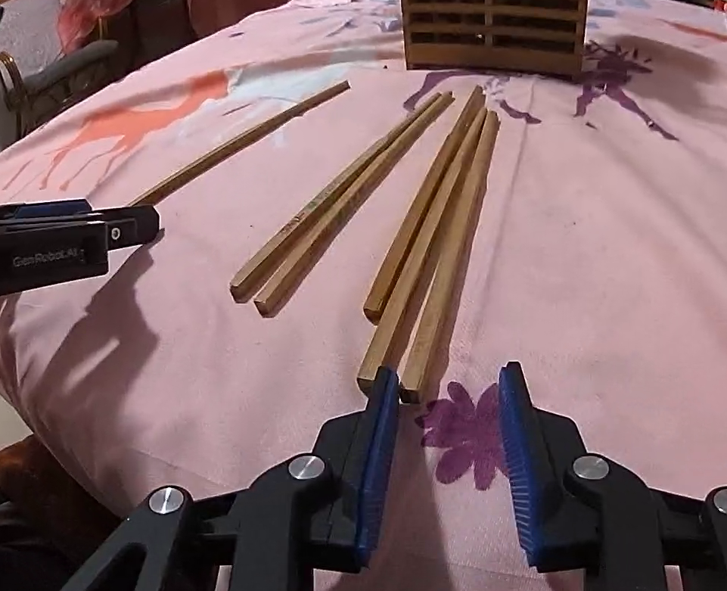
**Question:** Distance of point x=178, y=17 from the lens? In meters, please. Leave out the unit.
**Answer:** 1.588

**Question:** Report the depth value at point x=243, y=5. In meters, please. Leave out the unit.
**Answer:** 1.685

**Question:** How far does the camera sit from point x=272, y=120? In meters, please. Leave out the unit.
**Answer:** 0.300

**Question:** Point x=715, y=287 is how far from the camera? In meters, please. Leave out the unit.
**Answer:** 0.133

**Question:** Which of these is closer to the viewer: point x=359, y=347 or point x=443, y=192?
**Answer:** point x=359, y=347

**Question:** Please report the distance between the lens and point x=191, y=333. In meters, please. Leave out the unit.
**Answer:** 0.164

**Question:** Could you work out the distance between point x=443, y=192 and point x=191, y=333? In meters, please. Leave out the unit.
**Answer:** 0.121

